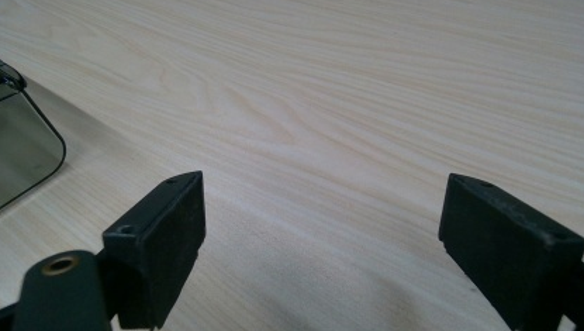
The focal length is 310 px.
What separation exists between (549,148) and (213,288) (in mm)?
185

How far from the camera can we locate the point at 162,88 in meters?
0.206

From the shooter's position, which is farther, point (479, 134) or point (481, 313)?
point (479, 134)

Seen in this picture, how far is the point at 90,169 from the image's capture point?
160 millimetres

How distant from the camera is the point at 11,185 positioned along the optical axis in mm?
151

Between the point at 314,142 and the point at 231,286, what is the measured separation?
86 mm

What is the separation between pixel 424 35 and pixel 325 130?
0.142m

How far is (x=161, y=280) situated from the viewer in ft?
0.224

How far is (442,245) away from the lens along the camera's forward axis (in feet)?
0.423

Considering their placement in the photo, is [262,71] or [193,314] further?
[262,71]

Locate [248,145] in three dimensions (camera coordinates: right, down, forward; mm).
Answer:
(-24, -11, 169)

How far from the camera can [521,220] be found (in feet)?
0.222

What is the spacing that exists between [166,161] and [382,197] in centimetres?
11.2

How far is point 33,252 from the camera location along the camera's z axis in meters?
0.130

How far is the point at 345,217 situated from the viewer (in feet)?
0.455

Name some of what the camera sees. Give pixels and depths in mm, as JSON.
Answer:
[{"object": "box", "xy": [18, 155], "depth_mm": 163}]

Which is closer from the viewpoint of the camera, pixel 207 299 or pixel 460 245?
pixel 460 245

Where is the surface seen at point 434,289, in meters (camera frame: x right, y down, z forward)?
(0.055, 0.048, 0.117)
